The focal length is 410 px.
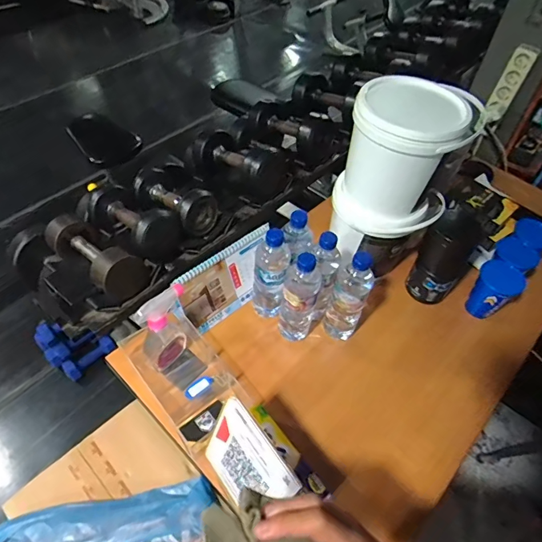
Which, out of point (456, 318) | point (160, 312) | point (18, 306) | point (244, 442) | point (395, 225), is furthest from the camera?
point (18, 306)

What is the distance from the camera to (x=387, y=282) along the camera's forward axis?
3.173 feet

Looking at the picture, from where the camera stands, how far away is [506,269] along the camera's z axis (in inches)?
34.14

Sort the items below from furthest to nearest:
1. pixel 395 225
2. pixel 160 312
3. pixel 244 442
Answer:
pixel 395 225, pixel 160 312, pixel 244 442

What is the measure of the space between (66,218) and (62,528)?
0.62 metres

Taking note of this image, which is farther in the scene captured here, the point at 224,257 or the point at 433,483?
the point at 224,257

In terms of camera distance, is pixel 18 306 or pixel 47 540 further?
pixel 18 306

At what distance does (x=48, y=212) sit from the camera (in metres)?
2.16

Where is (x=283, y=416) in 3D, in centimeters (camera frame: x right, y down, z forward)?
(2.3, 26.7, 75.7)

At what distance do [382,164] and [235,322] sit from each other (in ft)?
1.40

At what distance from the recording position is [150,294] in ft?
2.87

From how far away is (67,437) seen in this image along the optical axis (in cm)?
163.1

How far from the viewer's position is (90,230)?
926mm

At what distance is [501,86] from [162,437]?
142.2 cm

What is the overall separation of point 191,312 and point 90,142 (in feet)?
4.96

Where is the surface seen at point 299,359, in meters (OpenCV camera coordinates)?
(0.058, 0.177, 0.826)

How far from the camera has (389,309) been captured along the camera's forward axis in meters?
0.93

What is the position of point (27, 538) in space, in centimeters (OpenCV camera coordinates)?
(-36.2, 39.6, 61.1)

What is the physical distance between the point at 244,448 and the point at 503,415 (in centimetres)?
146.9

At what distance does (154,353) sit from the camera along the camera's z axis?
0.79 meters

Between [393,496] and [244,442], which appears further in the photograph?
[393,496]

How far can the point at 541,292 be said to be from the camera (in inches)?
45.06

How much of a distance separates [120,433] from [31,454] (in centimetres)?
103.2
